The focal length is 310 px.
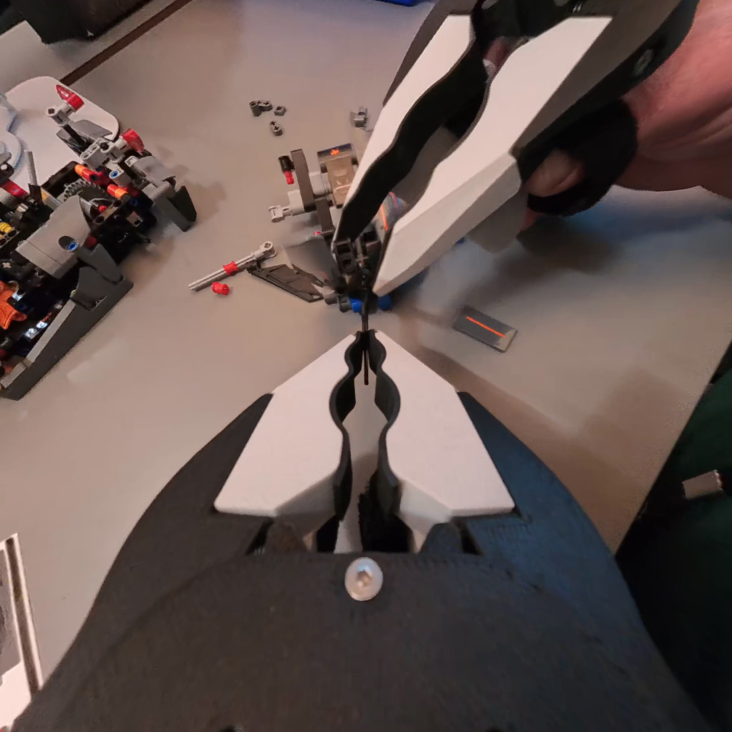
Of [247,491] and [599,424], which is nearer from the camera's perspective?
[247,491]

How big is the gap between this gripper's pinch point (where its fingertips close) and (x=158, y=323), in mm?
149

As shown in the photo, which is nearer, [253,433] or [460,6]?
[253,433]

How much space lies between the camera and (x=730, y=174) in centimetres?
14.4

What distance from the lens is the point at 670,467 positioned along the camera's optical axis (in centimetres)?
15.0

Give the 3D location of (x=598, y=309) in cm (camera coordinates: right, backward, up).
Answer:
(13.3, -17.6, 3.2)

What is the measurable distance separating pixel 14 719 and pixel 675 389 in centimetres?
35.2

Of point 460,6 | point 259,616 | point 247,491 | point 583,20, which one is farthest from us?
point 460,6

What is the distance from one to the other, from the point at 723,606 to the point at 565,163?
0.174 meters

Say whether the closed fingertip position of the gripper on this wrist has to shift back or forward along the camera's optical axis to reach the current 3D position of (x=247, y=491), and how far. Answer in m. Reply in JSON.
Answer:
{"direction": "back", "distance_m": 0.085}

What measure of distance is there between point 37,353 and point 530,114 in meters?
0.282

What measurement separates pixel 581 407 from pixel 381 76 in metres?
0.309

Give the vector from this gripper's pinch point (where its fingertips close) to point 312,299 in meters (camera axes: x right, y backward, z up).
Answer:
(-0.034, -0.046, 0.027)

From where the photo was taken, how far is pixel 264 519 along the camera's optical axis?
0.062 metres

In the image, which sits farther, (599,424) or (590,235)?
(590,235)

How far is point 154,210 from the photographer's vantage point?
24.0cm

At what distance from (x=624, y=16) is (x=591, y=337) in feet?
0.428

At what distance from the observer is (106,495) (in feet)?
0.557

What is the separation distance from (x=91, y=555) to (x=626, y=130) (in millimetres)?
301

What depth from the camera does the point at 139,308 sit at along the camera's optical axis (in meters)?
0.210

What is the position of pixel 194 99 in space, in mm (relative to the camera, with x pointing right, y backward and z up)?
(-159, -284, 246)

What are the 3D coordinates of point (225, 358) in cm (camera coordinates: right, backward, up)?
(-8.8, -19.1, 0.4)

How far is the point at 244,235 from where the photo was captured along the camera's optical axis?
22.3 cm

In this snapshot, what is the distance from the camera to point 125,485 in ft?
0.560

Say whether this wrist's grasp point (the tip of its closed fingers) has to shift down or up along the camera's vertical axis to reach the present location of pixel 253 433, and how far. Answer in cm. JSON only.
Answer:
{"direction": "down", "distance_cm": 3.3}

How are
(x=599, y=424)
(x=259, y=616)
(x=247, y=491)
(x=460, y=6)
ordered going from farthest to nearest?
(x=599, y=424) > (x=460, y=6) > (x=247, y=491) > (x=259, y=616)

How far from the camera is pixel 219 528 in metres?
0.060
